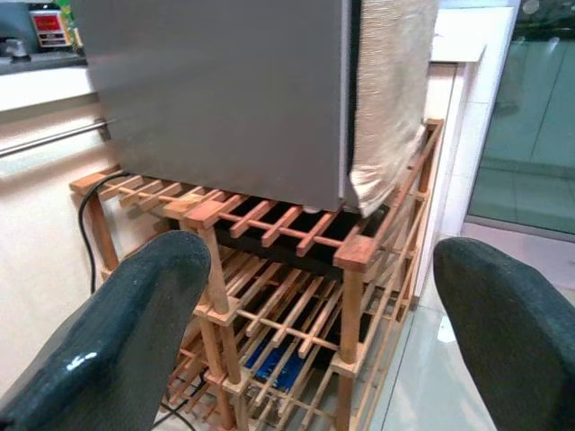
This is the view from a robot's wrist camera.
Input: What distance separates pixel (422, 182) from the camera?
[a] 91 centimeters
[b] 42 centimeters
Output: a
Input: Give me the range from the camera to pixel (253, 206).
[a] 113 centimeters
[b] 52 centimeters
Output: b
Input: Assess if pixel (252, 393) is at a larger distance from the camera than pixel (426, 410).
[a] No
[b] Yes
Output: a
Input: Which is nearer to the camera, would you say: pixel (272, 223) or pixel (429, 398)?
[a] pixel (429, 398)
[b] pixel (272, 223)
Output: b
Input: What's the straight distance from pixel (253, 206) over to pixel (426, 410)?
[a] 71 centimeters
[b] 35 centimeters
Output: a
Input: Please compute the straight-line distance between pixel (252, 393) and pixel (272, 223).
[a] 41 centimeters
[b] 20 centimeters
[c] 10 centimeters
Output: a
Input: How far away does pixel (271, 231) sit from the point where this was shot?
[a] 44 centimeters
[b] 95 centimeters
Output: a
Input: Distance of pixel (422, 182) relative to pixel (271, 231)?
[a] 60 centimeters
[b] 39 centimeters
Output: a
